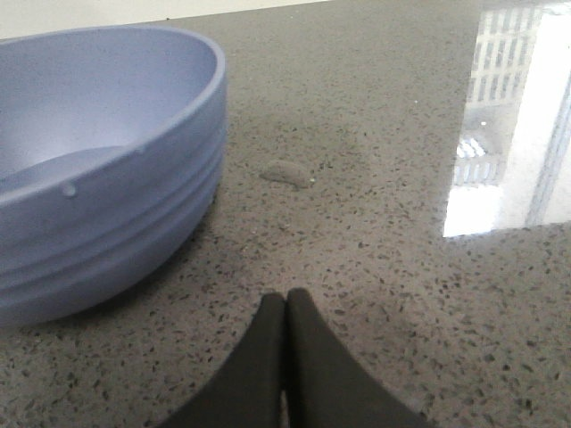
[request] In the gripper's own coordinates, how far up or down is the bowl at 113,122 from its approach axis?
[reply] 30 mm up
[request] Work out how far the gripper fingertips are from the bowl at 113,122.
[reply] 166 mm
